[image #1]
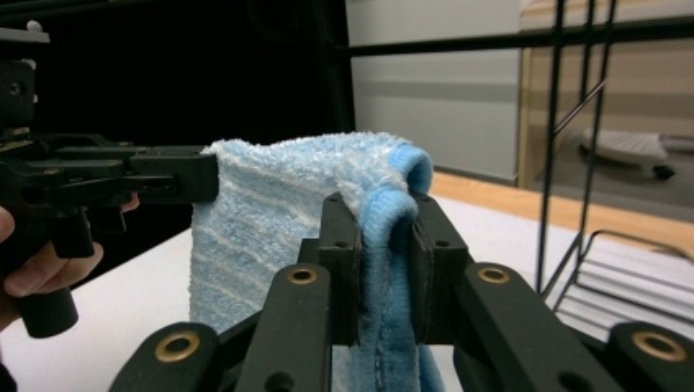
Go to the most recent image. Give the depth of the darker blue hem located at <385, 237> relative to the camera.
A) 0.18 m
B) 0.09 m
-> B
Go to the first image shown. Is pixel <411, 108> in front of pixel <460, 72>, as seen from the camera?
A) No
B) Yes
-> A
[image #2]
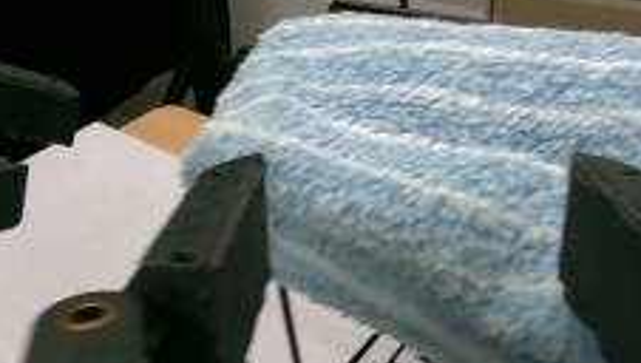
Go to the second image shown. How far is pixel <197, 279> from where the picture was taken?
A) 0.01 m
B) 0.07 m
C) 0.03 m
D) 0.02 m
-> B
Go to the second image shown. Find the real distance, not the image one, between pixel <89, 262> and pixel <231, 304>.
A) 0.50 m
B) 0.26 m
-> A
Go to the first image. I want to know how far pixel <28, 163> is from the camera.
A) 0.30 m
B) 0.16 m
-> B
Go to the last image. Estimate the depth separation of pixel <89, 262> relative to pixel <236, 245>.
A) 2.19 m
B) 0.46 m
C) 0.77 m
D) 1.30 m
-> B
